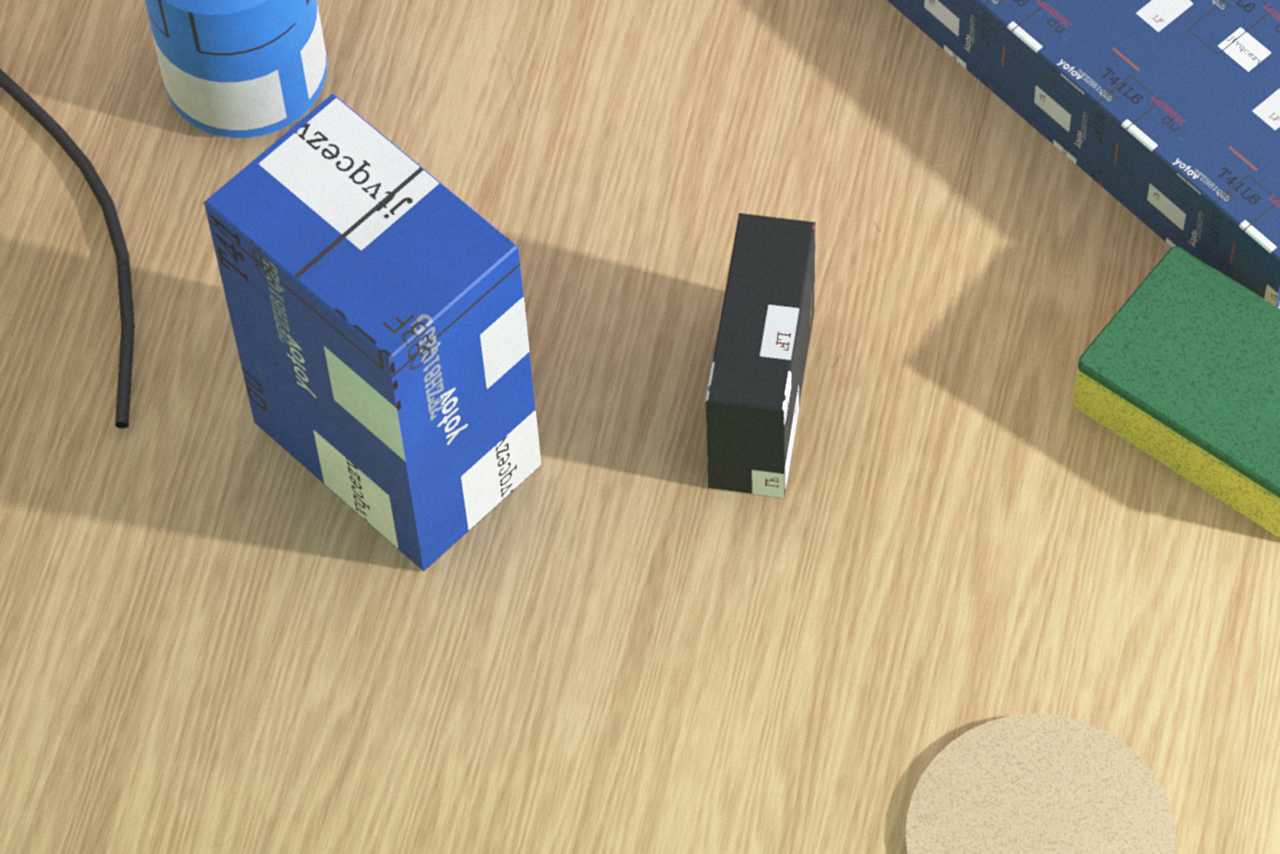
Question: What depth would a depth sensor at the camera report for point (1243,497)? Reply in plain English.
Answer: It's about 151 centimeters away.

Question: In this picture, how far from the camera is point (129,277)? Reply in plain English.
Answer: Roughly 158 centimeters from the viewpoint.

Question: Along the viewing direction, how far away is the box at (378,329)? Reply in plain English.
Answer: Somewhere near 139 centimeters.

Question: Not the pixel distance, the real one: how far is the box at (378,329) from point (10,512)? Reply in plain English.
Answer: The distance is about 22 centimeters.

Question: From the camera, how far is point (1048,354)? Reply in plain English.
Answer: 156 centimeters or so.

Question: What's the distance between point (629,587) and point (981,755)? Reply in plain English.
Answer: approx 15 centimeters

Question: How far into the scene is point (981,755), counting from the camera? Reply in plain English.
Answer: 147 centimeters or so.

